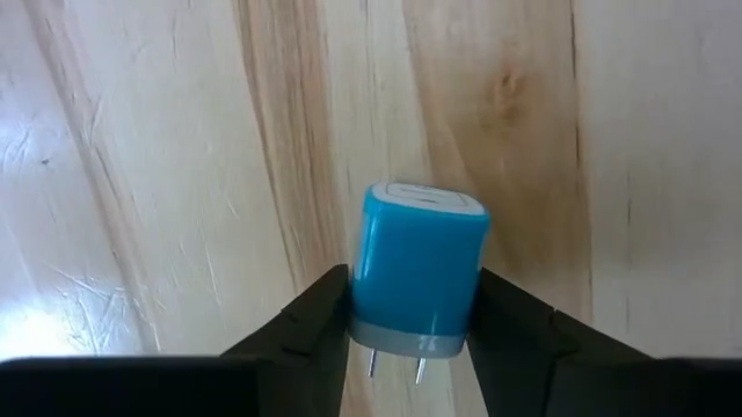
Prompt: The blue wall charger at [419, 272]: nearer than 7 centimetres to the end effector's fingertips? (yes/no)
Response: Yes

